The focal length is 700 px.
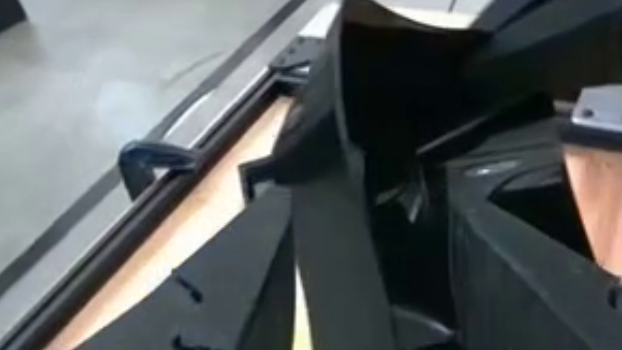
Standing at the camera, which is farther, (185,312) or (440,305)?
(440,305)

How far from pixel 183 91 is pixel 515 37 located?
7.421ft

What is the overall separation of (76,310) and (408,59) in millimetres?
429

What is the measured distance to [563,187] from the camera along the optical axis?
0.553ft

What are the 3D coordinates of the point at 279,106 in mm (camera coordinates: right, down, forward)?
(-30, -67, 663)

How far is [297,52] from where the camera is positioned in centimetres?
69.9

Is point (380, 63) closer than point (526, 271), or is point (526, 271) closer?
point (526, 271)

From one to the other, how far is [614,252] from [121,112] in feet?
6.815

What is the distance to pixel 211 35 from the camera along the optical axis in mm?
2630

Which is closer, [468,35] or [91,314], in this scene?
[468,35]

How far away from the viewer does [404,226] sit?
161mm

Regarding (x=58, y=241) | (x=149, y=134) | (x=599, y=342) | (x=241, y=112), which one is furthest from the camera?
(x=149, y=134)

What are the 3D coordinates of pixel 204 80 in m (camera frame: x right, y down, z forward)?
(-0.368, -0.331, 2.391)

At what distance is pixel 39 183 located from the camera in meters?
2.131

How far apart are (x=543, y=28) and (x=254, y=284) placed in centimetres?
11.2

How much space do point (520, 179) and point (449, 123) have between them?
0.070ft

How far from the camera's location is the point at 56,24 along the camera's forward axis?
9.779ft

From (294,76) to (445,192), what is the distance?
0.516 m

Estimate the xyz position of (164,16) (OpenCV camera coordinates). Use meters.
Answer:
(-0.609, -0.660, 2.827)

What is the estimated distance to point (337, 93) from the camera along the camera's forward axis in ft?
0.446

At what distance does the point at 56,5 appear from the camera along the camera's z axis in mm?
3142

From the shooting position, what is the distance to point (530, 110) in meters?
0.174

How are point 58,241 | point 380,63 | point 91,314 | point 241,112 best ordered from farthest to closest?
1. point 58,241
2. point 241,112
3. point 91,314
4. point 380,63
